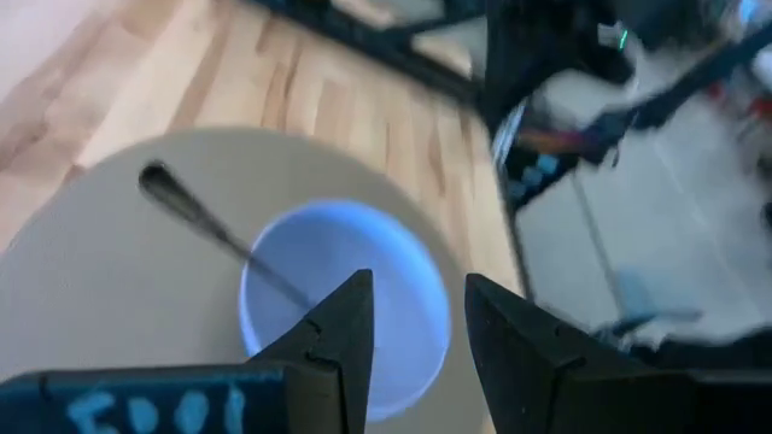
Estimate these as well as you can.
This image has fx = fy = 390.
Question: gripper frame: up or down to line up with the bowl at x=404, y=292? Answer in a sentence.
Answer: The gripper should go down.

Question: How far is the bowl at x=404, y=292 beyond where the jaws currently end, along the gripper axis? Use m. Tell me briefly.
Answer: 0.187 metres ahead.

